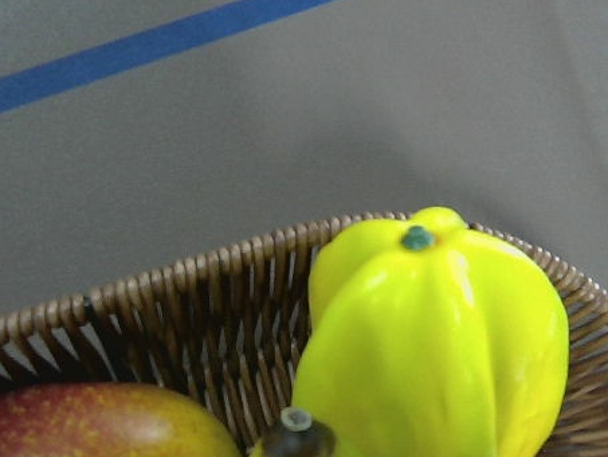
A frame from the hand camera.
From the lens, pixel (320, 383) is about 13.7 cm away.
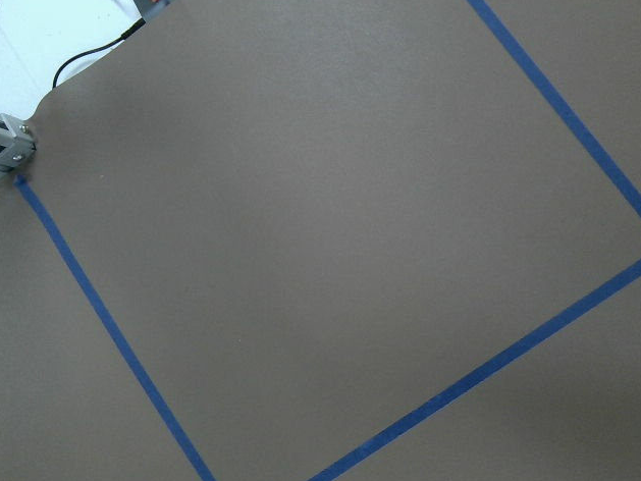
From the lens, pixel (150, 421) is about 39.8 cm away.
